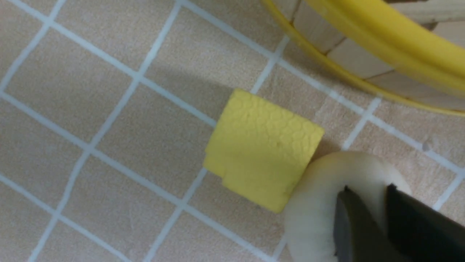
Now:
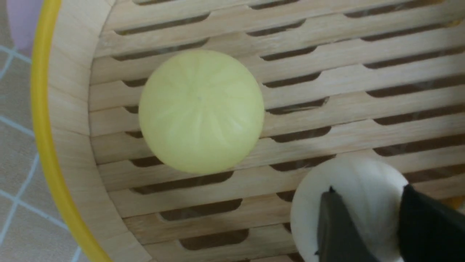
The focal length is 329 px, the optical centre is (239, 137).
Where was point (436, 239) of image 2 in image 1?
on the gripper
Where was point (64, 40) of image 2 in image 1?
out of view
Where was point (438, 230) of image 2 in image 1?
on the gripper
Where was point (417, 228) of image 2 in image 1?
on the gripper
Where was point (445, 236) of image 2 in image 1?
on the gripper
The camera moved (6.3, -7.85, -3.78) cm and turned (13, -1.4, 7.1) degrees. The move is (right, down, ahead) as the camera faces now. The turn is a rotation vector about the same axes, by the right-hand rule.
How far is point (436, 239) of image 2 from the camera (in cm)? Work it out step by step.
Match in image 1: it moves with the camera, so can't triangulate
Estimated depth ≈ 8.6 cm
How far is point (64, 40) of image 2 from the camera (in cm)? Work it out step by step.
Match in image 1: out of view, so can't triangulate
Estimated depth ≈ 15.9 cm
